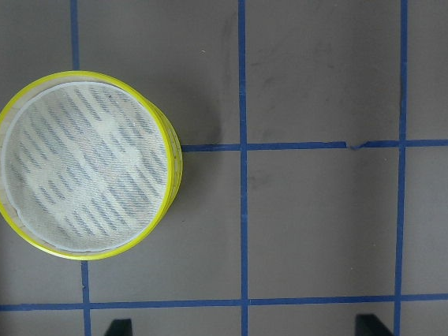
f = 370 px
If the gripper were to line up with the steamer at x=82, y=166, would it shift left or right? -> left
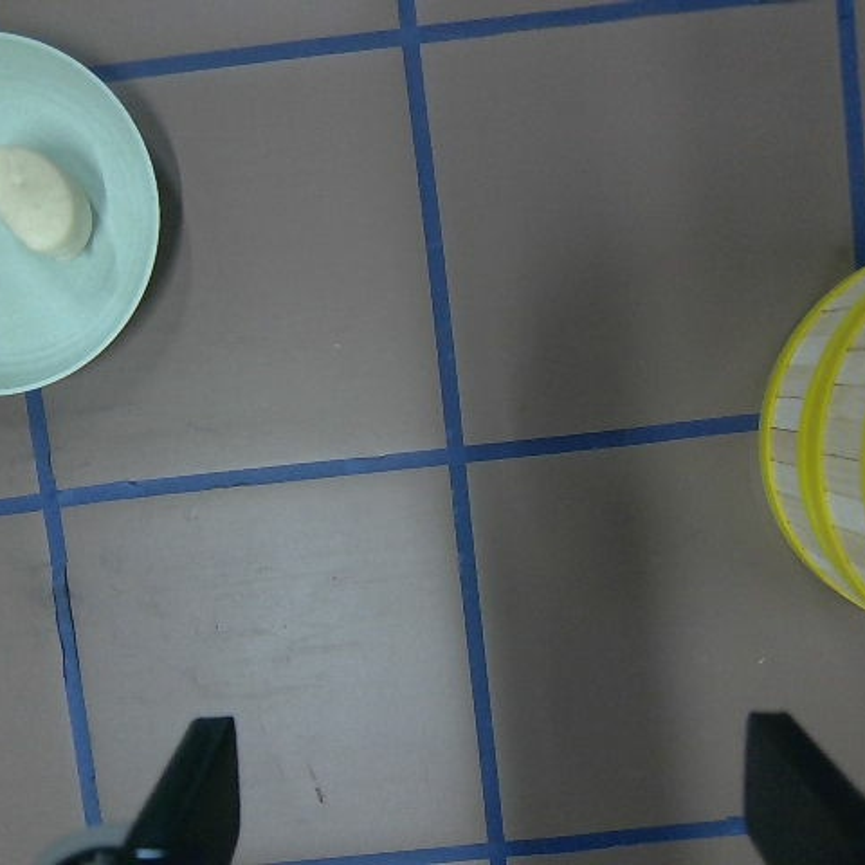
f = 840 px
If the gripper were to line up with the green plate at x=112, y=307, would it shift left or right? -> left
